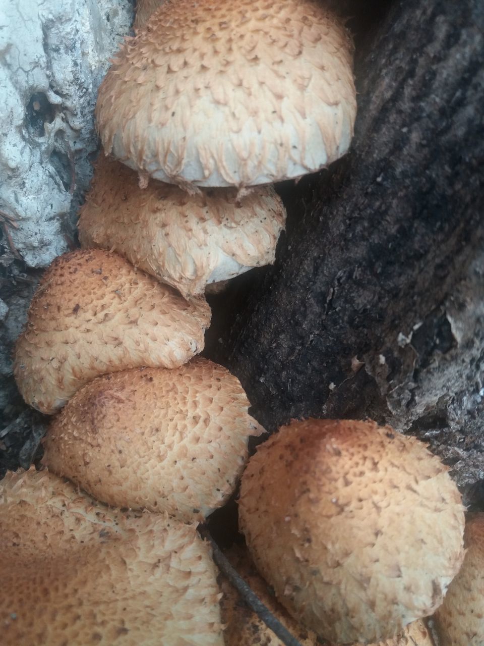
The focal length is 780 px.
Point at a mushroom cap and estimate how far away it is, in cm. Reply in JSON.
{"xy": [155, 438], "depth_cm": 21.9}
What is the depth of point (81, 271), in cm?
23.4
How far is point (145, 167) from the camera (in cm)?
21.1
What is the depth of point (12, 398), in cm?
28.5
